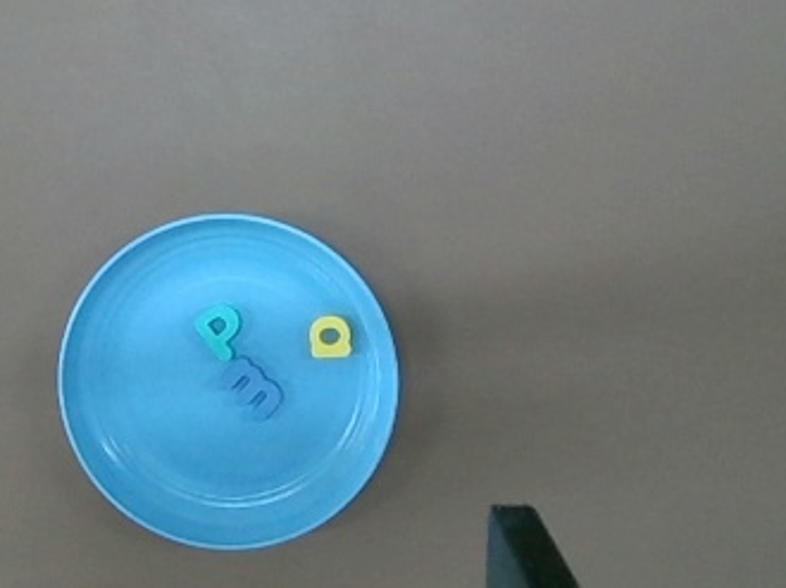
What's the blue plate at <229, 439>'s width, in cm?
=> 19.6
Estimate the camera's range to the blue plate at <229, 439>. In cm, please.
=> 55.4
